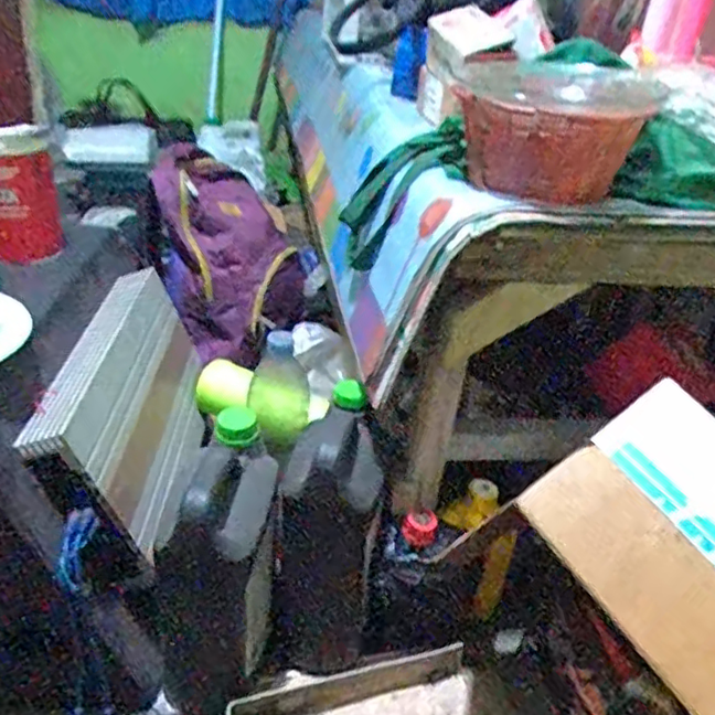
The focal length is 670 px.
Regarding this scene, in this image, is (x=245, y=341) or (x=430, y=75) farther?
(x=245, y=341)

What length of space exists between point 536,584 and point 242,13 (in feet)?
5.880

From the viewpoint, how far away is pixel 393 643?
2.764ft

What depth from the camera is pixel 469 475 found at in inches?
34.38

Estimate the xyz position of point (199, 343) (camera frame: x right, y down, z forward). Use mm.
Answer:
(-272, -24, 1153)

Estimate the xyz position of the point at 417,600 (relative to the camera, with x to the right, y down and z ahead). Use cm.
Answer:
(7.5, 30.5, 84.0)

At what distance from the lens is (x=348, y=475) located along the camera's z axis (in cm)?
76.4

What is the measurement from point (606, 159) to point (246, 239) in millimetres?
722

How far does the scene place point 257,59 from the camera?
2.031 metres

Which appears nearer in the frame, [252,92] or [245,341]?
[245,341]

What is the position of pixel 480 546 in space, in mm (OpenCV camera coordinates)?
(155, 239, 846)

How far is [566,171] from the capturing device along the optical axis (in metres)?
0.645

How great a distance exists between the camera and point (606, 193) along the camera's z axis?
2.211ft

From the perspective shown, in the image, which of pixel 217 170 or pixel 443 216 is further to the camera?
pixel 217 170

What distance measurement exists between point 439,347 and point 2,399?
0.447 metres

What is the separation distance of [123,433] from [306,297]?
23.27 inches

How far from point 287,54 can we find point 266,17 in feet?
0.413

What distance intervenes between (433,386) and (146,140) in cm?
170.5

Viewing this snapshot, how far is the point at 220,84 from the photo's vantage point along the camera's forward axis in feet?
6.601

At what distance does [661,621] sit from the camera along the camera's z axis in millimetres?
568

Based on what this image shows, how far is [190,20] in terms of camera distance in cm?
240.8

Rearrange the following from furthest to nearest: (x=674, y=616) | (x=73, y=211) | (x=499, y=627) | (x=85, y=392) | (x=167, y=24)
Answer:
1. (x=167, y=24)
2. (x=73, y=211)
3. (x=499, y=627)
4. (x=85, y=392)
5. (x=674, y=616)

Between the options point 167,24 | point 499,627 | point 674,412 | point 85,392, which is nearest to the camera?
point 674,412
